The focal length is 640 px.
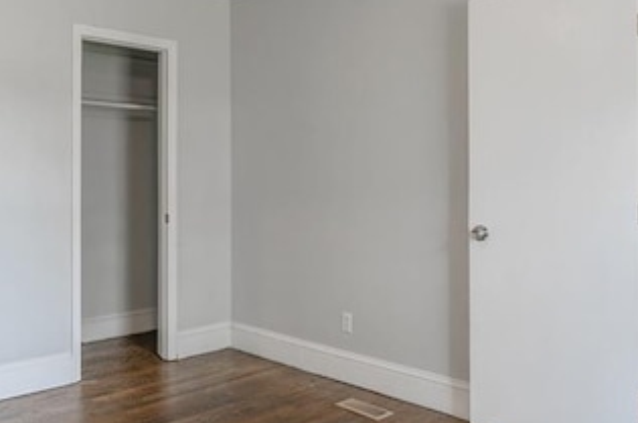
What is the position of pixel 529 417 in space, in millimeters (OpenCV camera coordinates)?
(984, 978, 3167)

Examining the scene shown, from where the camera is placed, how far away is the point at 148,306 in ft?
17.4

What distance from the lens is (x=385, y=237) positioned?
3.86 meters

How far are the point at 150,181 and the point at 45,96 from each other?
1.65 meters

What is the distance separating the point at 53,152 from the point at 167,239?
104 cm

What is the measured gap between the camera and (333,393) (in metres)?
3.85

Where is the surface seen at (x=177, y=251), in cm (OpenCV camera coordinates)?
(-103, 29, 450)

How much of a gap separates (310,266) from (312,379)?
2.39 ft

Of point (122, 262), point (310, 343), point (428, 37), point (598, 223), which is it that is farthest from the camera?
point (122, 262)

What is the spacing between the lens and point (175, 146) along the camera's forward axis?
4456 mm

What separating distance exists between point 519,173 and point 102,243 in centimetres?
327

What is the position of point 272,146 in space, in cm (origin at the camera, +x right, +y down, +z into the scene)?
(-34, -46, 451)

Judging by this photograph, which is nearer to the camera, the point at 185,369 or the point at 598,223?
the point at 598,223

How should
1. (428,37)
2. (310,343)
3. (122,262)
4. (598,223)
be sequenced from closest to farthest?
(598,223)
(428,37)
(310,343)
(122,262)

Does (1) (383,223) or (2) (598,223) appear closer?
(2) (598,223)

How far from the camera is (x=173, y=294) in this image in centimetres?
446

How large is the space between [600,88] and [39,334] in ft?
10.8

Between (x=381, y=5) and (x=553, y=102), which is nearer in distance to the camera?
(x=553, y=102)

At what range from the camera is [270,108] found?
14.8ft

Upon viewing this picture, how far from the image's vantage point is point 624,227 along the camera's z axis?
2.87 m

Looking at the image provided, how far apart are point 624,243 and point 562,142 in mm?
518

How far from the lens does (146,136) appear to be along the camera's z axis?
526 cm

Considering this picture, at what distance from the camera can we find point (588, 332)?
2988 millimetres
